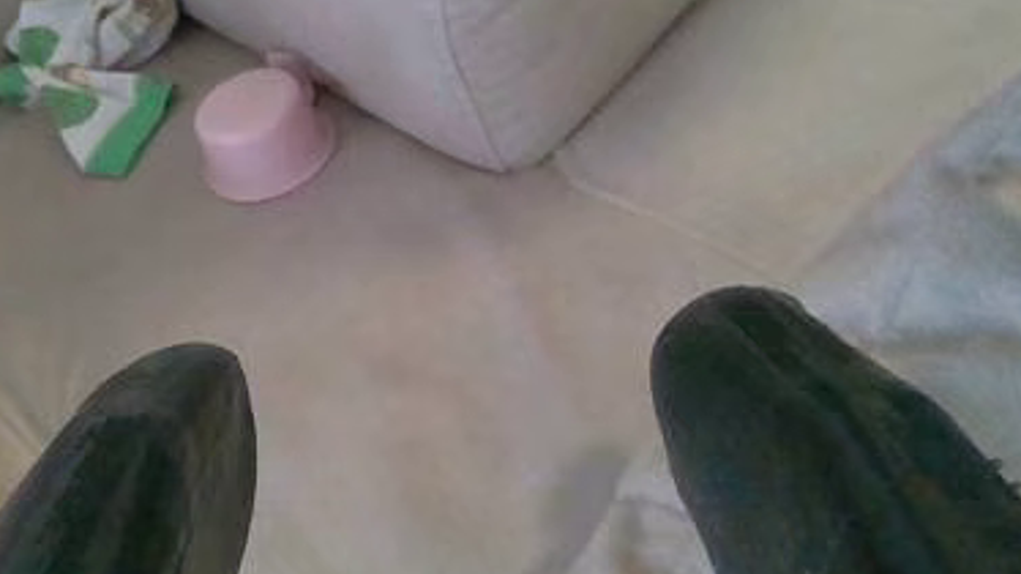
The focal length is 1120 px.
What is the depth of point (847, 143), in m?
0.482
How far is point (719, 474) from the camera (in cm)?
9.1
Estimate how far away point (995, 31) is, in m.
0.484
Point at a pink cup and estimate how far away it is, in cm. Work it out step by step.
Location: (266, 135)
Opposite edges: (241, 73), (285, 194)
Size in the image = √((285 - 241)² + (194 - 73)²) = 129 px
True size ≈ 7.5 cm
Depth = focal length × true size / size in the image = 1120 × 7.5 / 129 = 65.1 cm
